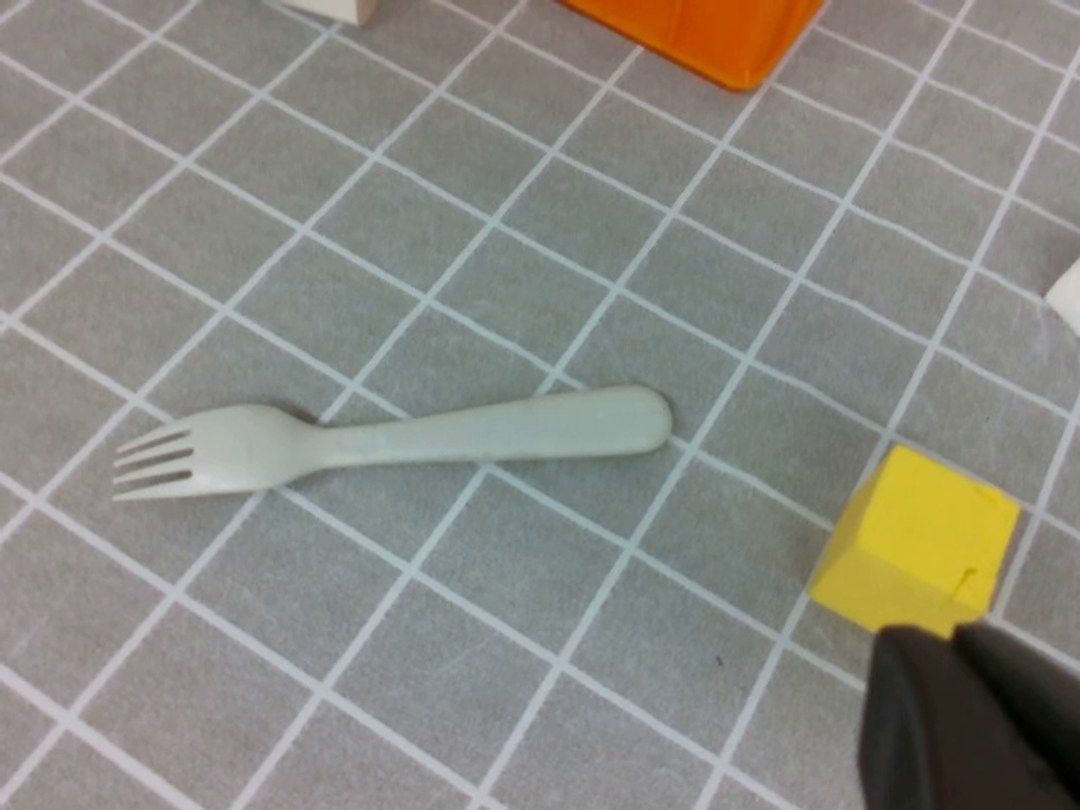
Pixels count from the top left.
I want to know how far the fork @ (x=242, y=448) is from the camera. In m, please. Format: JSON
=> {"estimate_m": 0.275}
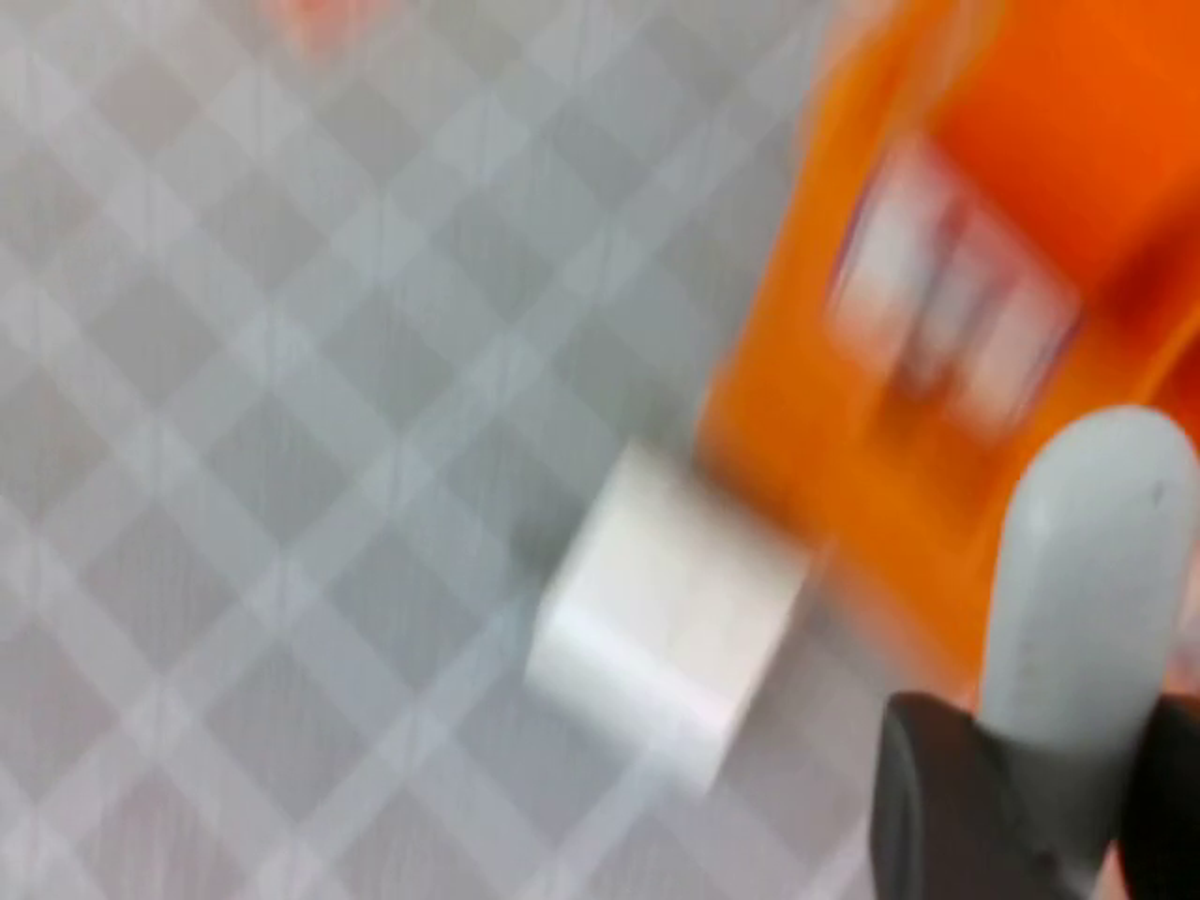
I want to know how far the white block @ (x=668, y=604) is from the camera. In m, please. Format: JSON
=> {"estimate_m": 0.268}
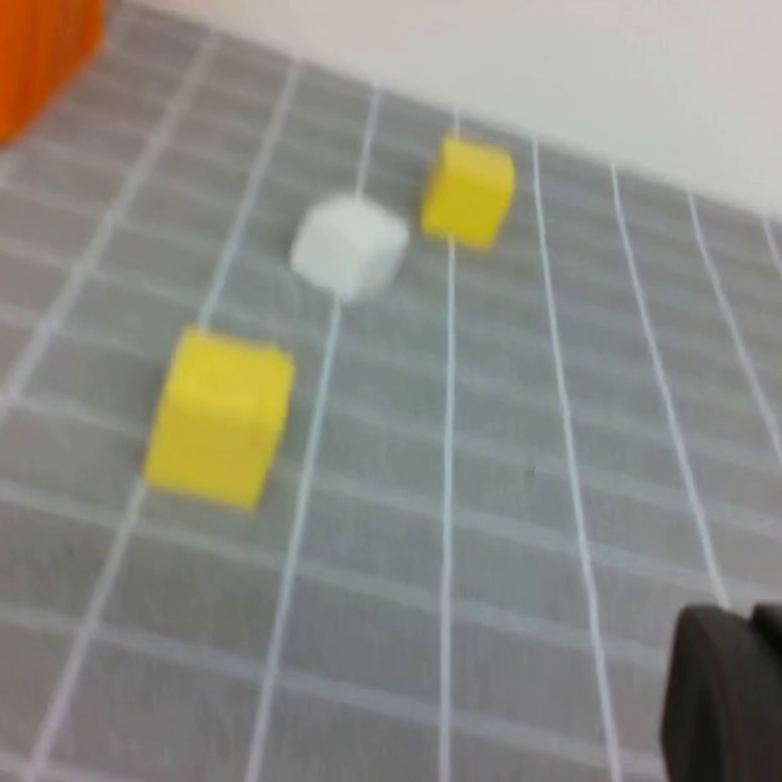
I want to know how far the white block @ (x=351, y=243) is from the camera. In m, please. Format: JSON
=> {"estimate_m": 0.384}
